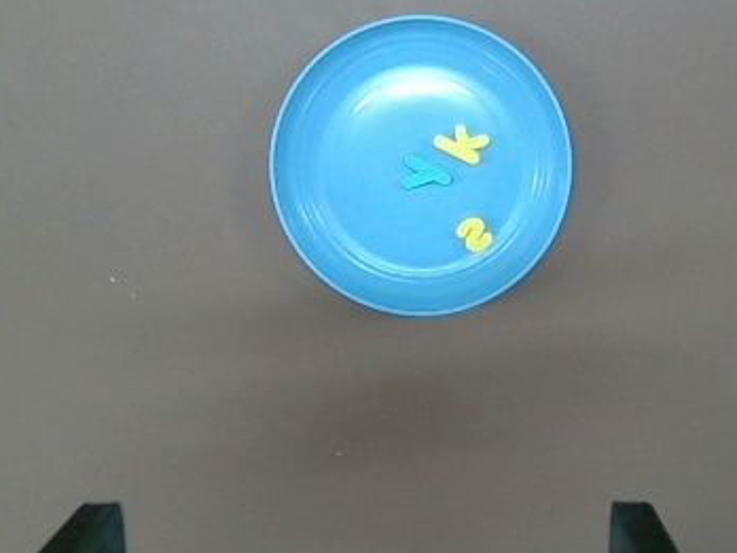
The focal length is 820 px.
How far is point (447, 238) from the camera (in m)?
0.56
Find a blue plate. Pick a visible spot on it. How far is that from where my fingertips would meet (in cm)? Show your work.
Where the fingertips would meet: pixel (370, 520), depth ≈ 16.4 cm
Blue plate: pixel (422, 138), depth ≈ 55.2 cm
Forward = object depth − fingertip depth = 55.2 − 16.4 = 38.8 cm
Right of the fingertips ≈ 1.1 cm
Down from the fingertips ≈ -11.0 cm
Distance = √(forward² + right² + down²) = √(38.8² + 1.1² + (-11.0)²) = 40.3 cm
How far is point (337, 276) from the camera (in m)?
0.55
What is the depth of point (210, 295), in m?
0.57
